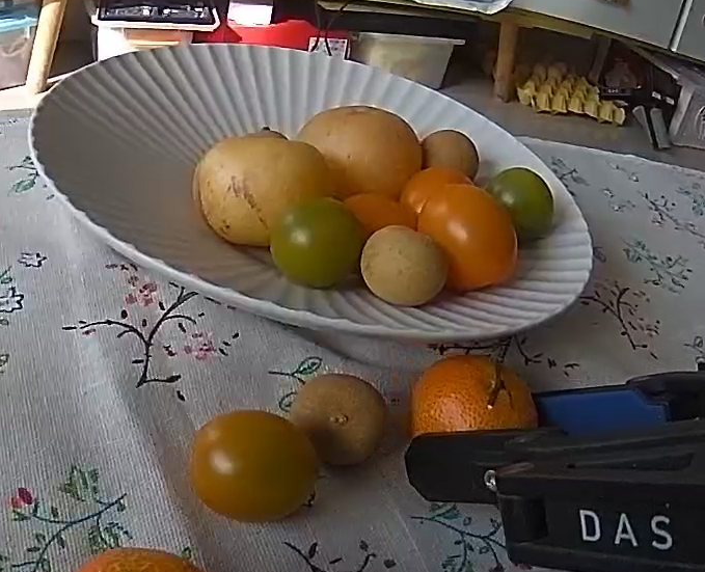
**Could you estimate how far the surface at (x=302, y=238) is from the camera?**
0.235 metres

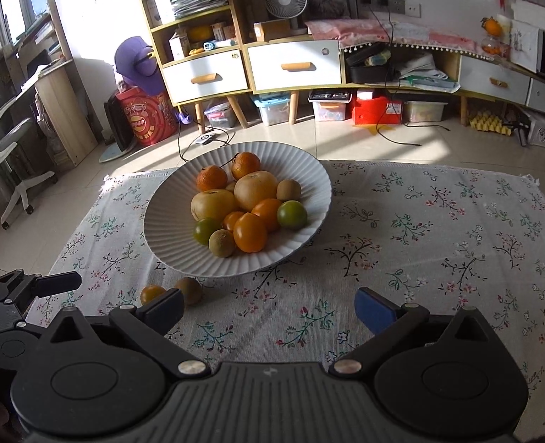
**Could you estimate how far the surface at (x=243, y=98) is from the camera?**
1.106 metres

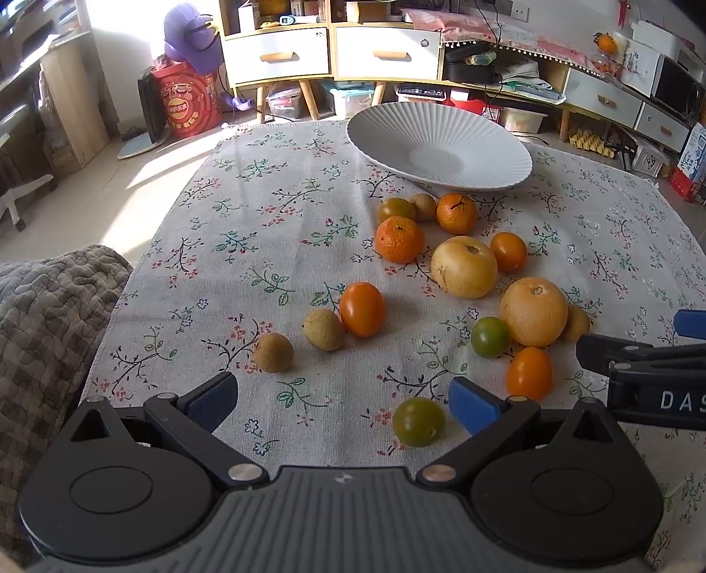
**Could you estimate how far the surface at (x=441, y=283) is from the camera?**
0.220 metres

